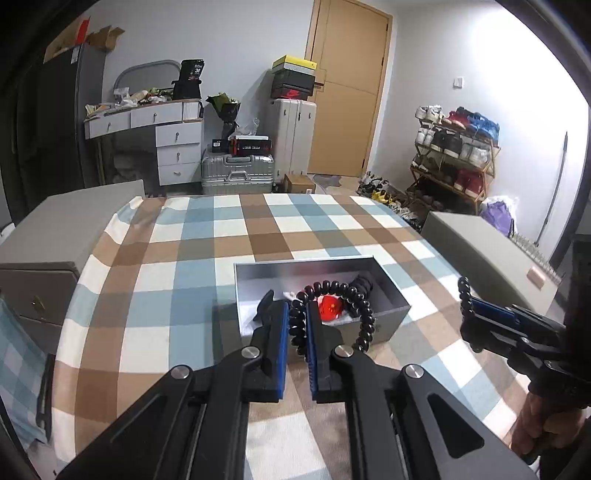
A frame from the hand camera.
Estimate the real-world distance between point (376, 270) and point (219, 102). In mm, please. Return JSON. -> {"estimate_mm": 1763}
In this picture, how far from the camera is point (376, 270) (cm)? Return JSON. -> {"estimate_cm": 28.7}
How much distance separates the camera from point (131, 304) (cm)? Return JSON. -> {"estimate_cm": 24.3}
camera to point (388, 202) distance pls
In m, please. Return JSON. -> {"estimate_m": 1.631}
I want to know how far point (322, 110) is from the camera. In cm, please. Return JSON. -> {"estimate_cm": 191.2}
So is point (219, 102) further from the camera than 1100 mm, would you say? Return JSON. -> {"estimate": true}
